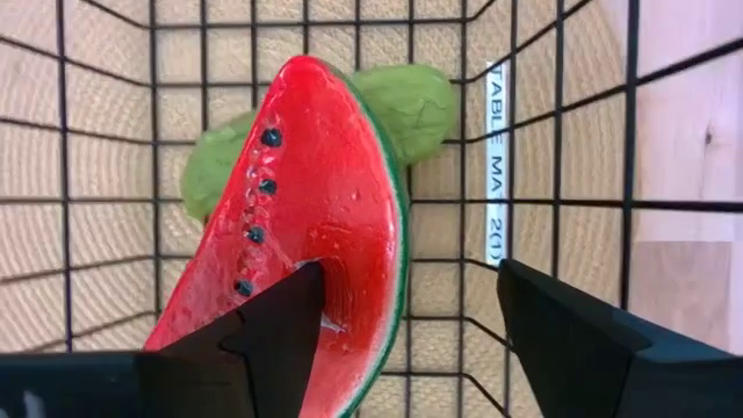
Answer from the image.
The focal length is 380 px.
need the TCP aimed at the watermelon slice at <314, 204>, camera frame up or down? up
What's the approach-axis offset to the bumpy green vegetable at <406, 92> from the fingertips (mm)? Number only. 57
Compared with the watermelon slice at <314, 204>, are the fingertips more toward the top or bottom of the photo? Bottom
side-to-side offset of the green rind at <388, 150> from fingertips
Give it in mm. left 7
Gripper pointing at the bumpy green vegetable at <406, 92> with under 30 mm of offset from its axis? Nope
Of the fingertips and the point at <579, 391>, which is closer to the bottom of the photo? The point at <579, 391>
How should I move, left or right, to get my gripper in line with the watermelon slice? left
